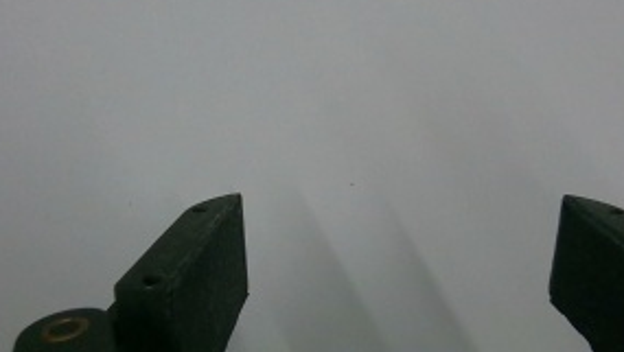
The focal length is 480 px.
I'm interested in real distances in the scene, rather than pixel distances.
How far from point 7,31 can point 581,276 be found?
0.552 feet

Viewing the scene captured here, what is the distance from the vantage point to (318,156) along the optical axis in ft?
0.486

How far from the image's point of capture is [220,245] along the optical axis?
0.283ft

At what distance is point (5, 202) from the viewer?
0.427 ft

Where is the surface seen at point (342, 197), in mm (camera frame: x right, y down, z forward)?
(10, 7, 143)

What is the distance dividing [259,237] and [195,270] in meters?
0.060

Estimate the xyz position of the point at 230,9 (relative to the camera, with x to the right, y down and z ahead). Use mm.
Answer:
(-27, -57, 168)

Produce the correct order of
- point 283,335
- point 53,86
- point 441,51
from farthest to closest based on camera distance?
point 441,51 > point 53,86 > point 283,335

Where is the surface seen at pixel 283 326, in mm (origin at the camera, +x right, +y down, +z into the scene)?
(-7, 40, 125)

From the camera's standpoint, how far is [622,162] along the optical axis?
0.537 ft

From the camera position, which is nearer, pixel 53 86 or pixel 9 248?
pixel 9 248

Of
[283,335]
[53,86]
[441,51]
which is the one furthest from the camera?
[441,51]

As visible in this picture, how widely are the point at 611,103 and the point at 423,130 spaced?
8.2 centimetres

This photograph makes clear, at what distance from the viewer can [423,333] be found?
12.9cm

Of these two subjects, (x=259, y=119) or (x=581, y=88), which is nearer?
(x=259, y=119)

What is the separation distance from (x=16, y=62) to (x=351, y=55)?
0.333ft

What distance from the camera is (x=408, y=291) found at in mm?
133

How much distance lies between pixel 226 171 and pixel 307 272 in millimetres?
38

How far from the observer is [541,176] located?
6.15 inches

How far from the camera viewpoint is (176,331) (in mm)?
68

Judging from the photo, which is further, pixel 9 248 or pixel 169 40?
pixel 169 40

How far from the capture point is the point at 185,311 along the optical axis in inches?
2.77

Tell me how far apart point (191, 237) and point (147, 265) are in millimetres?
10
